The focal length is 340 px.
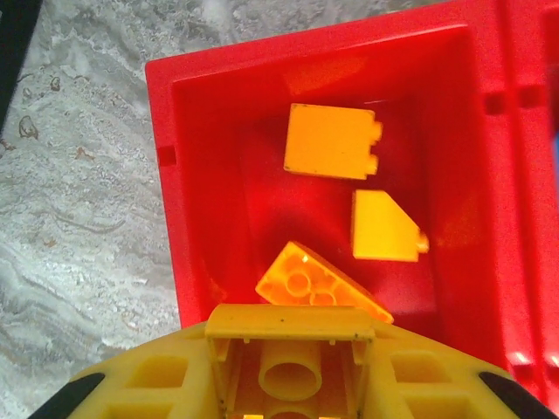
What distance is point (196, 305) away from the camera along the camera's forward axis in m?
0.123

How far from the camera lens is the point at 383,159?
0.185m

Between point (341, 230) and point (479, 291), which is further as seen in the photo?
point (341, 230)

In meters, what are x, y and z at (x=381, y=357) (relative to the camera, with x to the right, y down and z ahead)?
(0.020, 0.030, 0.068)

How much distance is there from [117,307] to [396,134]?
0.198m

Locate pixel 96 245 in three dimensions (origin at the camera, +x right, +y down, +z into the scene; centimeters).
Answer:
(-11.9, 2.3, 21.7)

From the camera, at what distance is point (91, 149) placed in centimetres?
21.3

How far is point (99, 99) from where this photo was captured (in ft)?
0.690

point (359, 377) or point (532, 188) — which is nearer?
point (359, 377)

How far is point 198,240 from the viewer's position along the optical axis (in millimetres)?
129

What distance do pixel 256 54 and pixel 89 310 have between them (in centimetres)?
19.5

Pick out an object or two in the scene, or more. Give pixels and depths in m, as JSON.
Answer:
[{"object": "orange-yellow lego", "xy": [288, 327], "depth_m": 0.064}]

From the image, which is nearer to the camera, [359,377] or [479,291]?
[359,377]

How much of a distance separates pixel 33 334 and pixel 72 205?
0.306 feet

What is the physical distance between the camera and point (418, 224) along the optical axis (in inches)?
7.21

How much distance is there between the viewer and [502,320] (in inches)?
4.35

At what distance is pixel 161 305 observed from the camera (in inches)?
8.38

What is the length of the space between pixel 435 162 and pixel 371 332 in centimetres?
11.8
